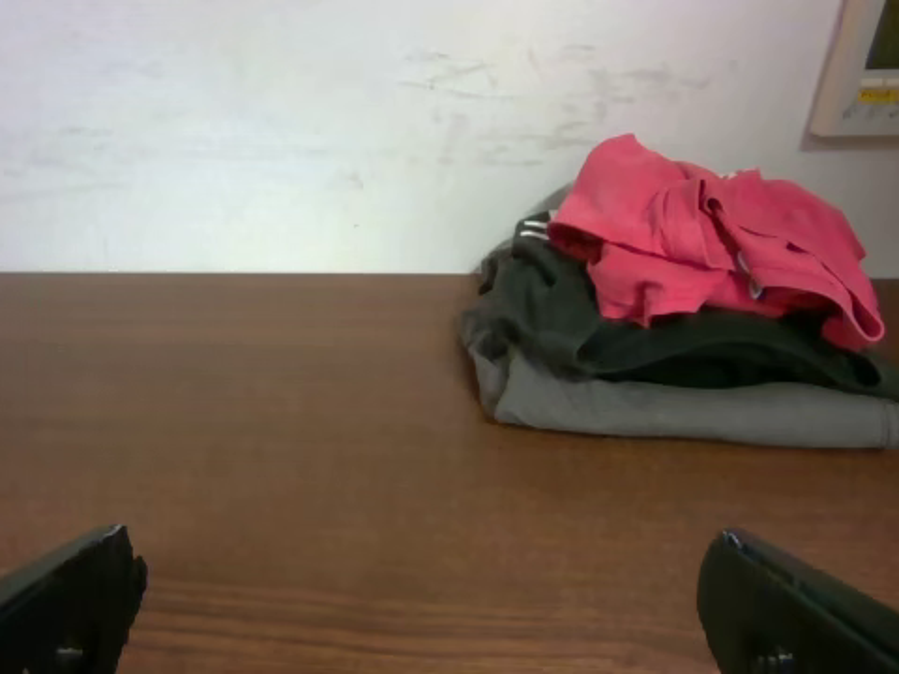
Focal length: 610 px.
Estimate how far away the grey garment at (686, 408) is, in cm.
37.9
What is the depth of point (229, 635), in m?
0.28
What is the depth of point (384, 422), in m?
0.41
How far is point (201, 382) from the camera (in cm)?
46.0
